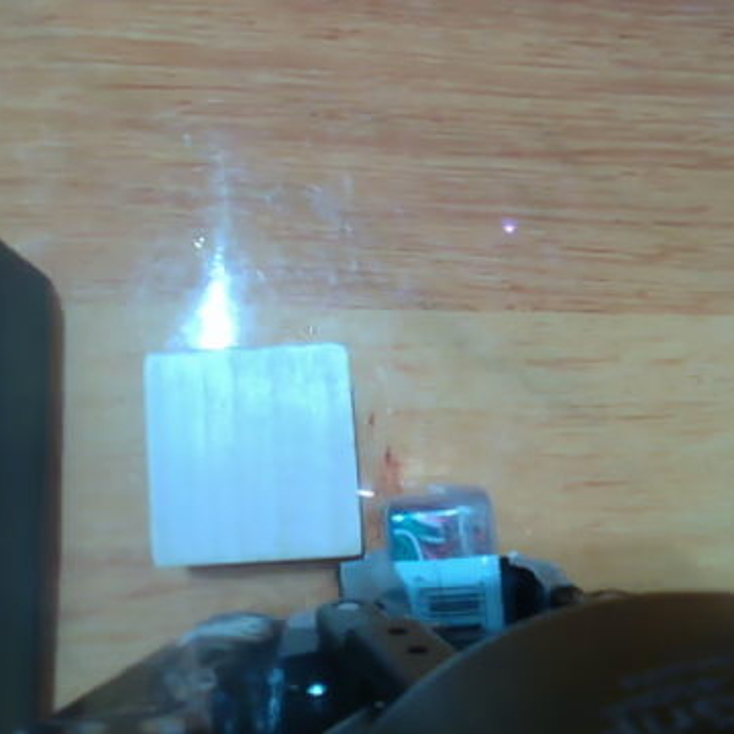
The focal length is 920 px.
How wide does the block at x=253, y=465 measure?
a. 4.8 cm b. 8.7 cm
a
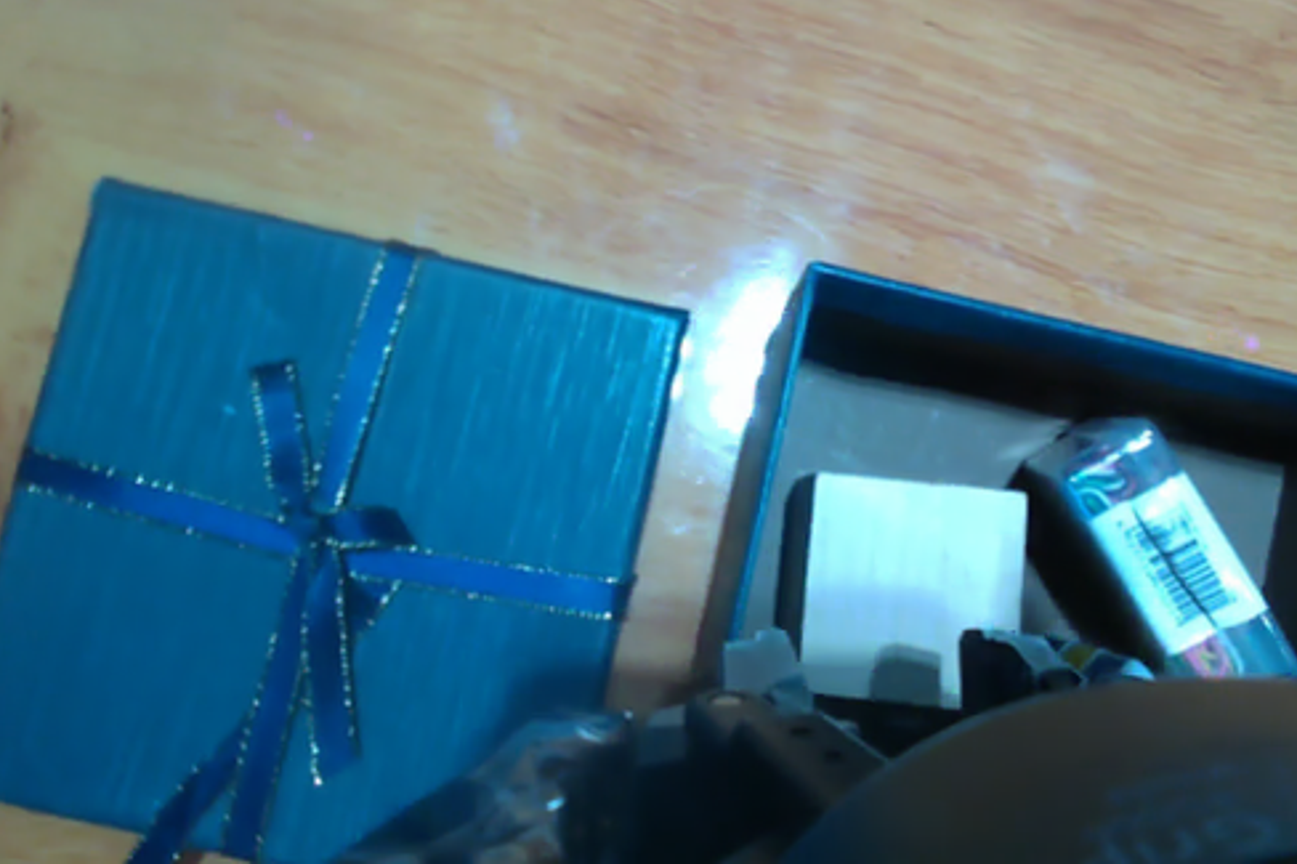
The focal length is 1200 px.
How wide does the small barcode tag at x=1160, y=533 measure?
a. 2.4 cm b. 0.7 cm c. 1.3 cm
a
